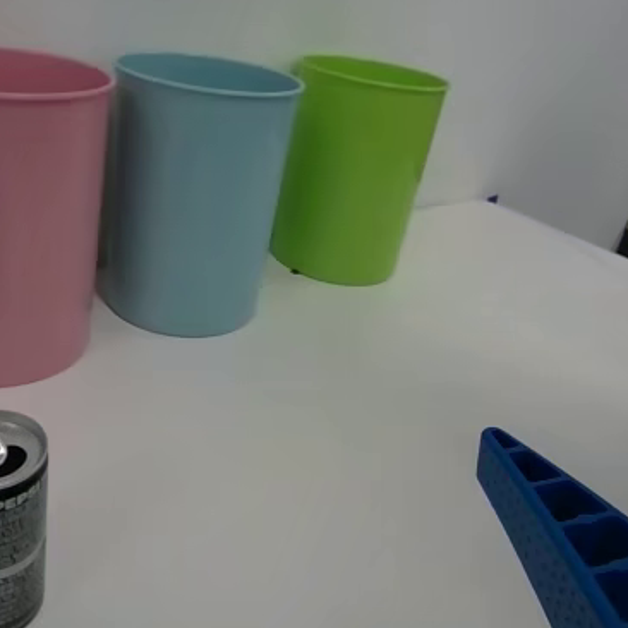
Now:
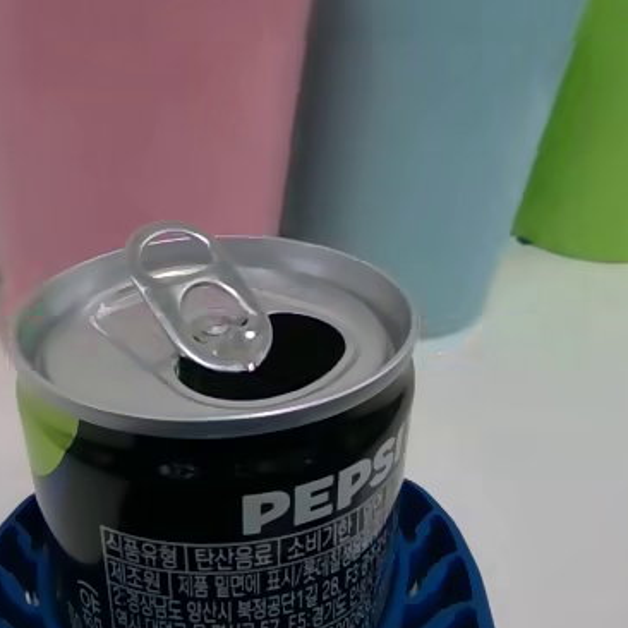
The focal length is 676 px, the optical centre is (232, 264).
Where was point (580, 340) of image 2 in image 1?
[315, 335]
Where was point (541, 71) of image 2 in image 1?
[264, 159]
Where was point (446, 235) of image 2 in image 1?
[213, 264]
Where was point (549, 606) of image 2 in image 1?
[249, 476]
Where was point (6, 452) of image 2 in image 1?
out of view
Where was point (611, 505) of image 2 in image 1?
[303, 427]
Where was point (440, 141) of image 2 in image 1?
[202, 202]
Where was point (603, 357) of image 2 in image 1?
[327, 345]
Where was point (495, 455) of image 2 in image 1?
[238, 403]
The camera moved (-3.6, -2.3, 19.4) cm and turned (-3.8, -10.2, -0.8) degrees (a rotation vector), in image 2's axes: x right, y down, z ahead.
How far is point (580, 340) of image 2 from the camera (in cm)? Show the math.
In image 1: (315, 335)
Lens distortion: small
Corrected for the turn = (315, 335) rotated by (3.8, 10.2, 0.8) degrees = (440, 294)
Shift in x = 440 - 580 = -140 px
Pixels from centre = 440 - 232 = 208 px
Depth = (focal length · move right - pixels from centre · move ahead) / shift = (676 · (-3.6) - 208 · 19.4) / (-140) = (-2433.6 - 4035.2) / (-140) = -6468.8 / (-140) = 46.2 cm
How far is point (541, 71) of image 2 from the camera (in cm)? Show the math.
In image 1: (264, 159)
Lens distortion: small
Corrected for the turn = (264, 159) rotated by (3.8, 10.2, 0.8) degrees = (390, 111)
Shift in x = 390 - 541 = -151 px
Pixels from centre = 390 - 232 = 158 px
Depth = (focal length · move right - pixels from centre · move ahead) / shift = (676 · (-3.6) - 158 · 19.4) / (-151) = (-2433.6 - 3065.2) / (-151) = -5498.8 / (-151) = 36.4 cm
